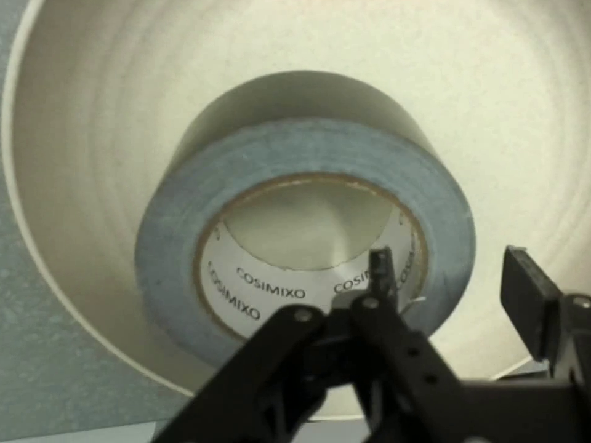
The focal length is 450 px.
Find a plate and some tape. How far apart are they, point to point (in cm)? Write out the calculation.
Plate: at (558, 111), depth ≈ 19.0 cm
Tape: at (298, 145), depth ≈ 12.5 cm
Offset in the image plane ≈ 10.4 cm
Depth offset = 19.0 - 12.5 = 6.5 cm
Straight-line distance = √(offset in the image plane² + depth offset²) = √(10.4² + 6.5²) = 12.3 cm
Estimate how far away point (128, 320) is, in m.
0.20
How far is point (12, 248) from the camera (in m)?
0.20
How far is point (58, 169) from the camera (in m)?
0.16
